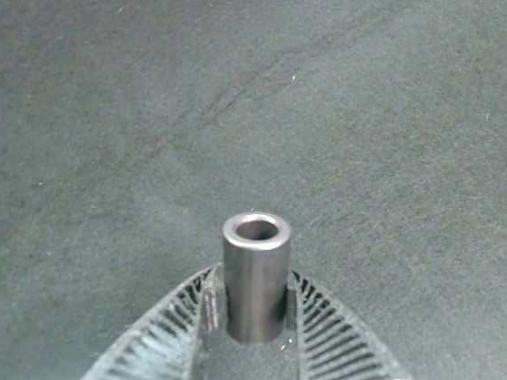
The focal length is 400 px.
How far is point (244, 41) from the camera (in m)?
0.216
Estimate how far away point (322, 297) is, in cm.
11.3
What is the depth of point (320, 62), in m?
0.210
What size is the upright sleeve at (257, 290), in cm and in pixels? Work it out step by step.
True size ~ 4.0 cm
Opposite edges: (257, 212), (257, 342)
Size in pixels = 342 - 212 = 130 px
